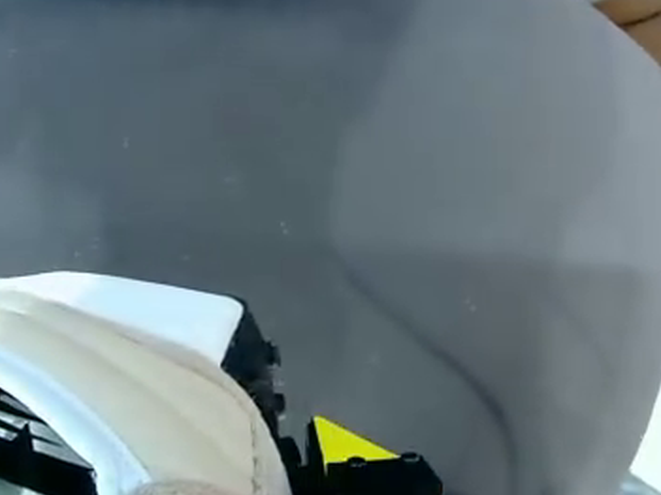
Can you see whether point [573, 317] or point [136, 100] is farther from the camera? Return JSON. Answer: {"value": "point [573, 317]"}
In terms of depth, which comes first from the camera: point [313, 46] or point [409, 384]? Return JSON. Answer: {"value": "point [313, 46]"}
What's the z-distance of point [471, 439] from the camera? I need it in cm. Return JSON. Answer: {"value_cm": 29.9}
